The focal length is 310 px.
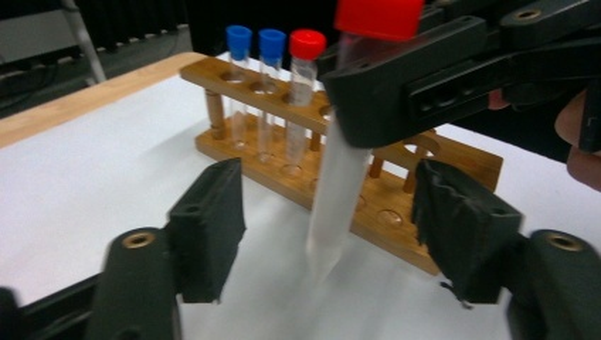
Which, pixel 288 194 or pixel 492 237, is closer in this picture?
pixel 492 237

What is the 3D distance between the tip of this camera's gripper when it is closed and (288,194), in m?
0.149

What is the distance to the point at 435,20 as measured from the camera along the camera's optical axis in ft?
0.370

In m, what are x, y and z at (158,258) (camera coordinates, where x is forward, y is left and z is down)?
(0.064, 0.030, 0.018)

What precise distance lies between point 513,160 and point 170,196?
341mm

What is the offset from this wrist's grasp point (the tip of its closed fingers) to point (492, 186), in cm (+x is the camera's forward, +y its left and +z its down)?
(5.2, -9.4, 0.1)

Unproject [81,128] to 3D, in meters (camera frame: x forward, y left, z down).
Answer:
(0.326, 0.234, -0.045)

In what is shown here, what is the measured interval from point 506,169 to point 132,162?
1.208 ft

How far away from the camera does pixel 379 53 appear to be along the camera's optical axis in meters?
0.089

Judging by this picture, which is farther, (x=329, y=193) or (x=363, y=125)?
(x=329, y=193)

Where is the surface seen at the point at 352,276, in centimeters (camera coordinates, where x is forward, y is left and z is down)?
(21.3, -3.6, 7.4)

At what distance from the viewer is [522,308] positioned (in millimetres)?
64

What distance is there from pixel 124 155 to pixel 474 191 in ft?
1.011

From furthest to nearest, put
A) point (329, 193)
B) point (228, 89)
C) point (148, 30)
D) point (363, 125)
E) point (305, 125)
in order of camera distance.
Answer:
point (148, 30)
point (228, 89)
point (305, 125)
point (329, 193)
point (363, 125)

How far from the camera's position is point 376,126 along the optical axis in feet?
0.272

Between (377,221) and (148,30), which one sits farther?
(148,30)

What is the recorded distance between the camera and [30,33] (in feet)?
4.283

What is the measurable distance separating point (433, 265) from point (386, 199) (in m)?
0.062

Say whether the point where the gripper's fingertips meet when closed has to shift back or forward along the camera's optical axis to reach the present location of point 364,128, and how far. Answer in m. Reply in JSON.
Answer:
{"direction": "back", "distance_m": 0.030}

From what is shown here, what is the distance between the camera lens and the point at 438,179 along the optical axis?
85 mm

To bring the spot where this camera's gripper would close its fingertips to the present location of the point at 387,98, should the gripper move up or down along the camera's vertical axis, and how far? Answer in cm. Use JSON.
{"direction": "up", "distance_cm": 2.6}

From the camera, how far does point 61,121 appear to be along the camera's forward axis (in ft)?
1.206

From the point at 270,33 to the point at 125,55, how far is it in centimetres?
212.3

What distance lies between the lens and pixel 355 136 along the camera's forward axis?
0.283 ft

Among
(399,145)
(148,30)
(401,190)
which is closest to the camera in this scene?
(399,145)

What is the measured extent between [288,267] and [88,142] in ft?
0.805

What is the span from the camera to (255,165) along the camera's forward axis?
10.78 inches
